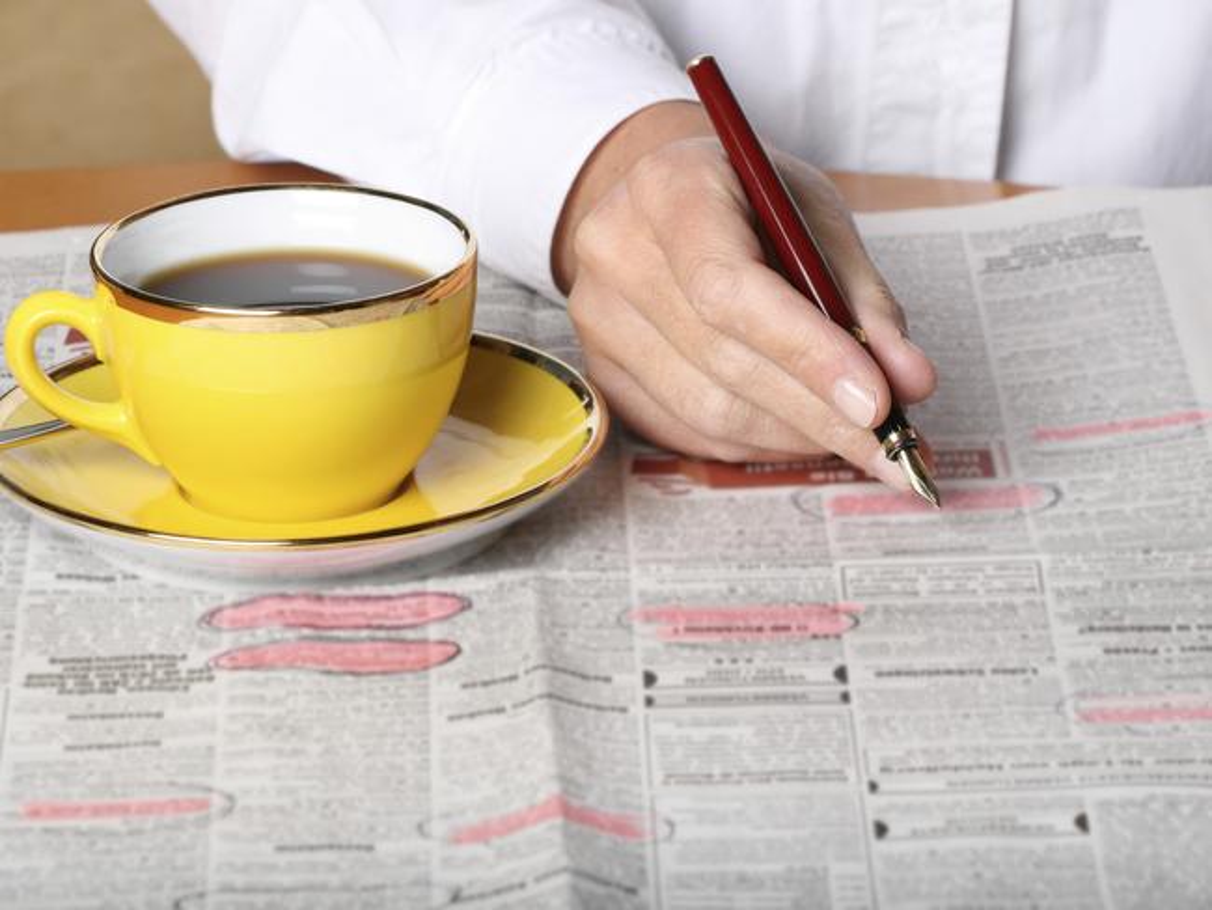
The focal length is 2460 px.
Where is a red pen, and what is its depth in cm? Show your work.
Location: (798, 248)
Edge pixels: (694, 58), (936, 506)
Size in pixels = √((936 - 694)² + (506 - 58)²) = 509 px
Real size ≈ 13.5 cm
Depth = focal length · real size / size in pixels = 2460 · 13.5 / 509 = 65.2 cm
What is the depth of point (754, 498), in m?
0.68
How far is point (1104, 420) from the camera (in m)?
0.71
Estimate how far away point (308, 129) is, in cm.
84.8
